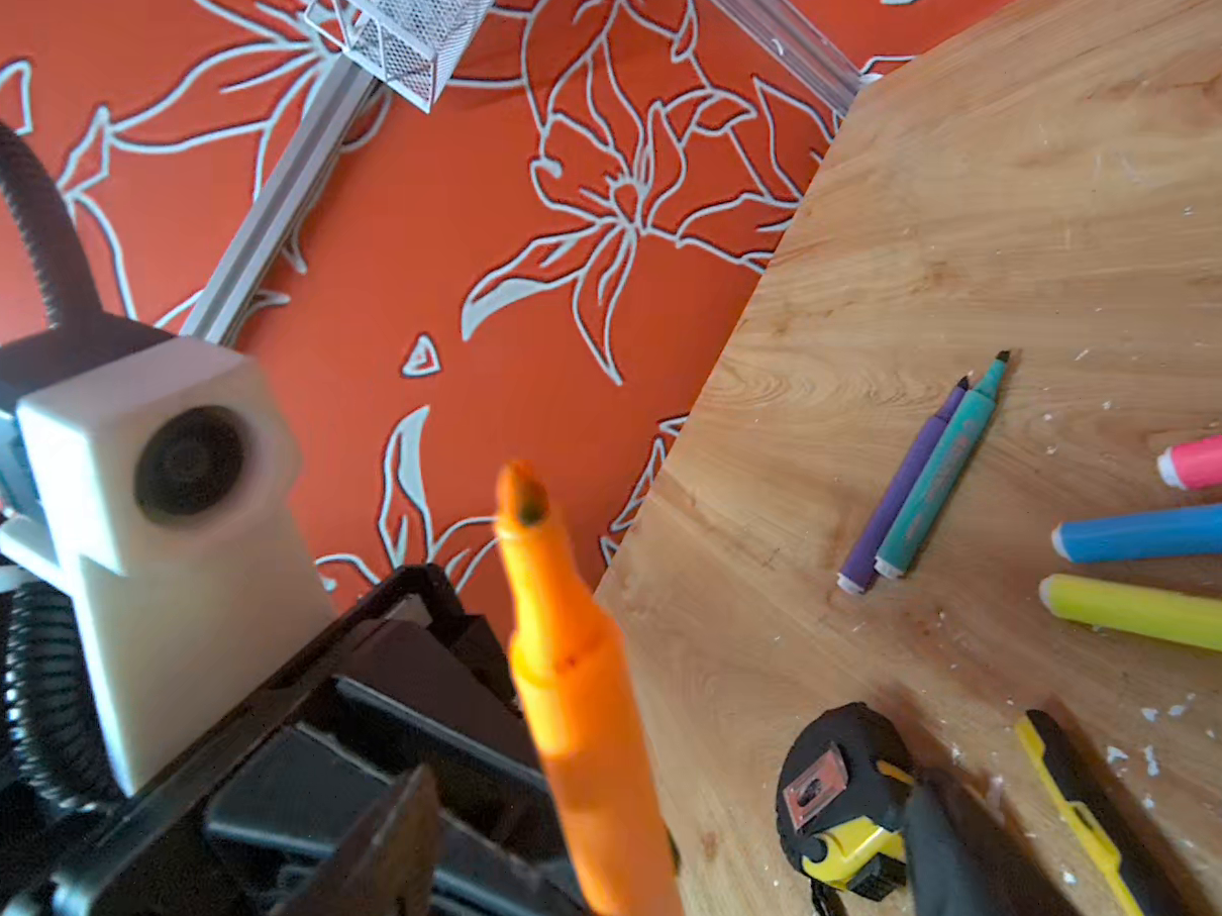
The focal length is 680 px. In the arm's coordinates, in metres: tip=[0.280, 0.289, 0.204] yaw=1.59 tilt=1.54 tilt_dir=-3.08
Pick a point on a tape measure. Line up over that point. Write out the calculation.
Tape measure: at (837, 806)
Where the gripper would land: (666, 803)
Error right in the picture ≈ -0.097 m, after correcting for the viewing angle (in raw pixels, the point is right of the landing spot)
Error up in the picture ≈ 0.106 m
Picture right, in the arm's axes = (cos(yaw), sin(yaw)) = (cos(1.59), sin(1.59)) = (-0.019, 1.000)
Picture up, in the arm's axes = (-sin(yaw), cos(yaw)) = (-1.000, -0.019)
Move = error right × picture right + error up × picture up = -0.097 × (-0.019, 1.000) + 0.106 × (-1.000, -0.019) = (-0.104, -0.099) m
Goal = tip + move = (0.280, 0.289) + (-0.104, -0.099) = (0.176, 0.190) m
Length of the move = √((-0.104)² + (-0.099)²) = 0.144 m
Already lined up (within 0.02 m)? 0.144 ≥ 0.02, so no
